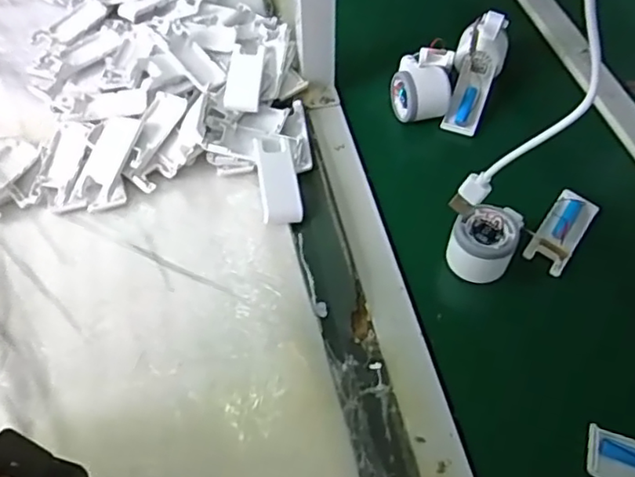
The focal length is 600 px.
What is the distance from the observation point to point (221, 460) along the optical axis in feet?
1.53

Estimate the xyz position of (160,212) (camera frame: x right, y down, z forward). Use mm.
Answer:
(-163, -27, 626)

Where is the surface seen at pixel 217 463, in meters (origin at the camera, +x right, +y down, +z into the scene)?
(-0.077, 0.172, 0.464)

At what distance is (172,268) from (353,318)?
18.3cm

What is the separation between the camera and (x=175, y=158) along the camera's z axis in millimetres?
621

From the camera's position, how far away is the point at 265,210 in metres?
0.62

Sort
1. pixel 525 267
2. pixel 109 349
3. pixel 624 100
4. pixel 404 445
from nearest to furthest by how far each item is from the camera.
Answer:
pixel 404 445, pixel 109 349, pixel 525 267, pixel 624 100

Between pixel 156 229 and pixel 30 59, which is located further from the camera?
pixel 30 59

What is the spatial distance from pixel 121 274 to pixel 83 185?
0.11m

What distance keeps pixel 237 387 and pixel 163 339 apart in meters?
0.09

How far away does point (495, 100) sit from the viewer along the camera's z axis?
2.416 ft

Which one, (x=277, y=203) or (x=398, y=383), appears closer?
(x=398, y=383)

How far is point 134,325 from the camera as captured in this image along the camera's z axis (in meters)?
0.55

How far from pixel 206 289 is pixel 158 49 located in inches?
12.09

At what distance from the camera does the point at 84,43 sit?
2.448 feet

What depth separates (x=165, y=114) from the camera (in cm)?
67.1

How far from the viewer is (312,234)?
1.996 ft

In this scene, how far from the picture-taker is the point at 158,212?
2.053 ft

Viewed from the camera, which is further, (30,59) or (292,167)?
(30,59)

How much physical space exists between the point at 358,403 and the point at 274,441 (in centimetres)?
7.7

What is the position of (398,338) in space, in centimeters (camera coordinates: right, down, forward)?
(7.3, 8.9, 54.1)

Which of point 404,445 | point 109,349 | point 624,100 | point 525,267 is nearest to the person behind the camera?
point 404,445

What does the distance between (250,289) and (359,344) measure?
0.378ft
